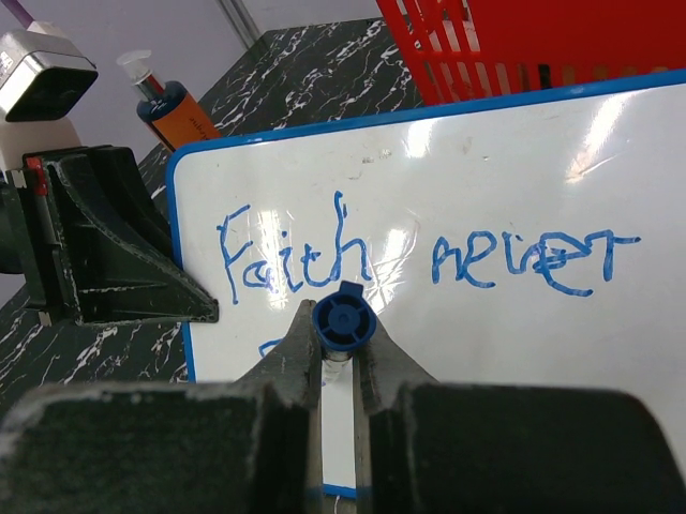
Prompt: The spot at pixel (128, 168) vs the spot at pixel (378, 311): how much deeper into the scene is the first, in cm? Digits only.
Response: 4.1

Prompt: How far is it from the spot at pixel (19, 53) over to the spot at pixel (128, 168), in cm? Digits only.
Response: 7.9

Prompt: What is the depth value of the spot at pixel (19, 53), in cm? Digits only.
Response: 20.1

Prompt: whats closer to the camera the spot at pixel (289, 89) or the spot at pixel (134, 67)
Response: spot at pixel (134, 67)

